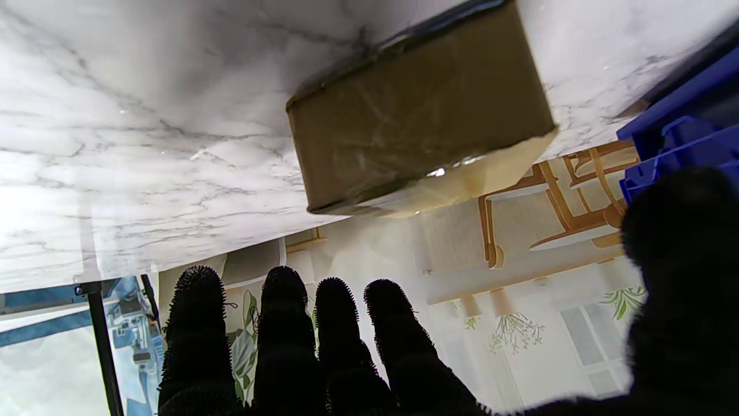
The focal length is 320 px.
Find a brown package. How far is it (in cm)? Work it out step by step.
Position in the image: (418, 118)
Edge pixels: (298, 158), (539, 76)
Apparent size = √((539 - 298)² + (158 - 76)²) = 255 px
Physical size ≈ 8.1 cm
Distance = focal length · physical size / apparent size = 320 · 8.1 / 255 = 10.2 cm
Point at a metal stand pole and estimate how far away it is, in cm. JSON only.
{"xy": [104, 341], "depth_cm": 51.1}
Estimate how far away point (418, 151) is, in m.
0.098
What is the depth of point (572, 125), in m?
0.277
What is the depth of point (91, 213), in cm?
19.3
